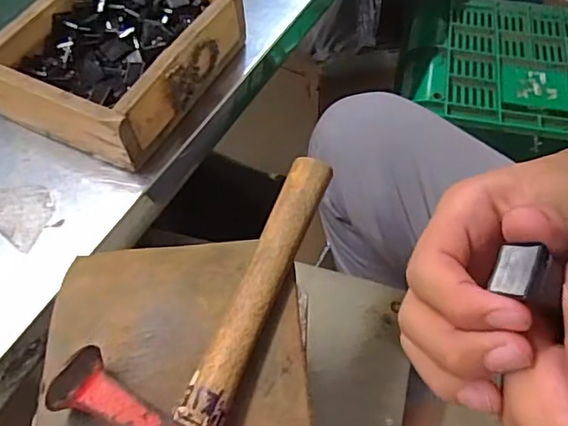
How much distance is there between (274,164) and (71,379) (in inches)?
53.33

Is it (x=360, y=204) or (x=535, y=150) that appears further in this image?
(x=535, y=150)

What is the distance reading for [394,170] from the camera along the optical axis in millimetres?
519

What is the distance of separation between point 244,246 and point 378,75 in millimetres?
1086

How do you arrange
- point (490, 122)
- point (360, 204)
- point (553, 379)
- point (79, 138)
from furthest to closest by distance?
point (490, 122)
point (360, 204)
point (79, 138)
point (553, 379)

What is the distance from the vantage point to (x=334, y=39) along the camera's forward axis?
118.9cm

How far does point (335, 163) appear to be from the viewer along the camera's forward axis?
51.8 centimetres

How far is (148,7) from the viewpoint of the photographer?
49.4 cm

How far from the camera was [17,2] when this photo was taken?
615mm

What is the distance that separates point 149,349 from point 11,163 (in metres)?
0.220

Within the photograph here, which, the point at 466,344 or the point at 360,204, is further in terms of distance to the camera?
the point at 360,204

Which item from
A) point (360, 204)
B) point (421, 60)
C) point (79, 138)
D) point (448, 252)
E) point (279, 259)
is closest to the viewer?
point (448, 252)

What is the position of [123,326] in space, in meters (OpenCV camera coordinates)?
(-0.097, 0.068, 0.354)

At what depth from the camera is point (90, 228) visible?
1.408ft

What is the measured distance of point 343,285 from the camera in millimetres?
523

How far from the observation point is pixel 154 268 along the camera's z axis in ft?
1.229

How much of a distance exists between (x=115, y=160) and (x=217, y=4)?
15.8cm

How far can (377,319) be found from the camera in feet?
1.655

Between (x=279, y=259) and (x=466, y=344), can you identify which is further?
(x=279, y=259)

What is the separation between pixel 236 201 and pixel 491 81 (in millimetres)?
476

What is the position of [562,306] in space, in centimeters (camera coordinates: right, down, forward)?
(9.2, 3.1, 18.0)

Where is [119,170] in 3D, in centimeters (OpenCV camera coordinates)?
(-13.2, -3.6, 45.7)

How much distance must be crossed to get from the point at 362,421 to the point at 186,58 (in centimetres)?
33.0
